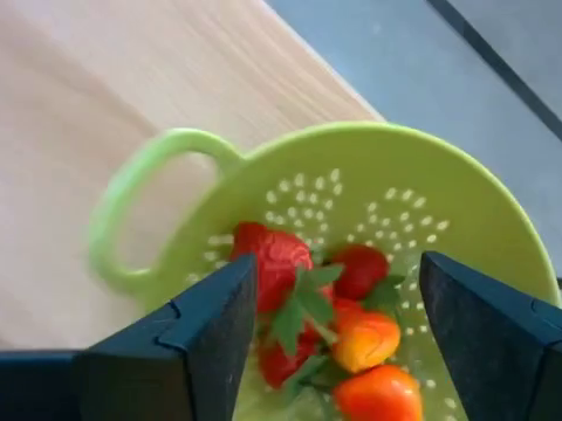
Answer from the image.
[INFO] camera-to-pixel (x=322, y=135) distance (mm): 126
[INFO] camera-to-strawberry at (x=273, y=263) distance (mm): 149
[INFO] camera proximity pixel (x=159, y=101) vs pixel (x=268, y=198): pixel (x=268, y=198)
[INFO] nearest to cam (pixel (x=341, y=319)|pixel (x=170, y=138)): pixel (x=170, y=138)
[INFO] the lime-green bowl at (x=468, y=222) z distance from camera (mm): 155
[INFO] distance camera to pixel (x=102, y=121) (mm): 180
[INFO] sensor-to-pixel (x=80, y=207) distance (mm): 174
